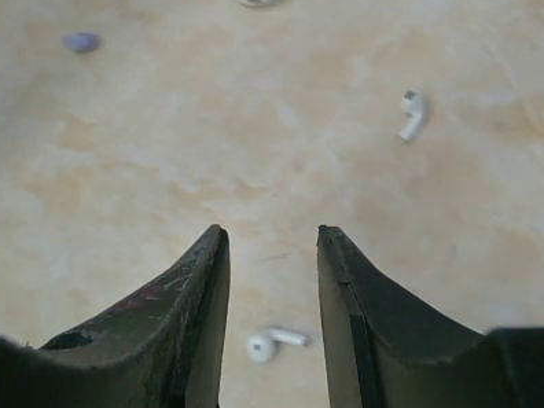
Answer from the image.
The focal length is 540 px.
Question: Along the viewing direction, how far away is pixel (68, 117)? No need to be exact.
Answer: 0.41 meters

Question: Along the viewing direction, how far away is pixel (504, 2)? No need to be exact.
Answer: 0.34 meters

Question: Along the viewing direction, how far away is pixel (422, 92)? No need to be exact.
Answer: 0.33 meters

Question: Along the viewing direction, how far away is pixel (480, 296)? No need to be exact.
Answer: 0.28 meters

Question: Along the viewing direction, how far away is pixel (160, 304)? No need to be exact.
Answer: 0.09 meters

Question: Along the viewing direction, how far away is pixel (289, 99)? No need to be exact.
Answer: 0.36 meters

